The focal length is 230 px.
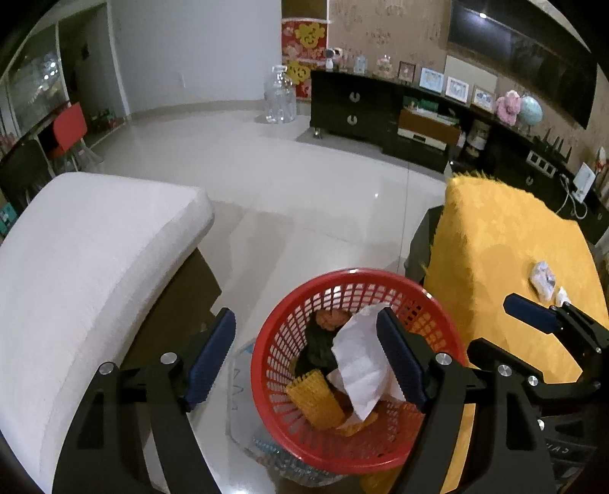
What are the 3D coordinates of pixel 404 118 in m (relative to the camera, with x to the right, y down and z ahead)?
(0.543, -0.728, 1.043)

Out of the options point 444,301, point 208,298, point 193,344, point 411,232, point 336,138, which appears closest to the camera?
point 193,344

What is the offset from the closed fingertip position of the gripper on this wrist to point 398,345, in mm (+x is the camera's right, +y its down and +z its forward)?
(40, 4, -43)

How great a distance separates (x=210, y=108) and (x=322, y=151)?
1.428 m

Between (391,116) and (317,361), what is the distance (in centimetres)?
123.6

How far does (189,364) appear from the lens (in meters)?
0.071

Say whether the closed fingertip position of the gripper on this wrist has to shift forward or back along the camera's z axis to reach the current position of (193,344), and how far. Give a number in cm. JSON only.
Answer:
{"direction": "back", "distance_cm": 4.8}

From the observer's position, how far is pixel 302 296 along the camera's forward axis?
0.237m

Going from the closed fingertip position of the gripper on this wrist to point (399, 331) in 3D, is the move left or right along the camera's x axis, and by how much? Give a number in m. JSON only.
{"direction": "right", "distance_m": 0.042}

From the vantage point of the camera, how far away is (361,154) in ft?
3.894

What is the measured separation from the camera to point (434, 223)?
545mm

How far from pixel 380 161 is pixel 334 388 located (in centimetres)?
117.4

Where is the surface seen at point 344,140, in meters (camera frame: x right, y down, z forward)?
(0.239, -0.673, 1.287)

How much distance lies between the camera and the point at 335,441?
0.649 feet

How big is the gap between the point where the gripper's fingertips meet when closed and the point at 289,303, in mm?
99

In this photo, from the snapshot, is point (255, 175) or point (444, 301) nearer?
point (444, 301)

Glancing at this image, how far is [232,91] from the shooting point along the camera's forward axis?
165.0 cm

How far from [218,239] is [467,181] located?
0.789 metres

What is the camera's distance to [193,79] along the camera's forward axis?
5.295 ft

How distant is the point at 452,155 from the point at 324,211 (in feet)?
3.385

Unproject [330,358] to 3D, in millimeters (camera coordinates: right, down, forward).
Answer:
(31, 122, 251)

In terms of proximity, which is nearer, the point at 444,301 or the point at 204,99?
the point at 444,301

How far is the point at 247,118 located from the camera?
5.157 feet

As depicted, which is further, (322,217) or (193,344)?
(322,217)

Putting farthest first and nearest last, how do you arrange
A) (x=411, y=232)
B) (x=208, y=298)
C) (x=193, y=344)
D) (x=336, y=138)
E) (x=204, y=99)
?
(x=204, y=99) > (x=336, y=138) > (x=411, y=232) > (x=208, y=298) > (x=193, y=344)

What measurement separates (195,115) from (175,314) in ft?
6.925

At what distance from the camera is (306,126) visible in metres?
1.428
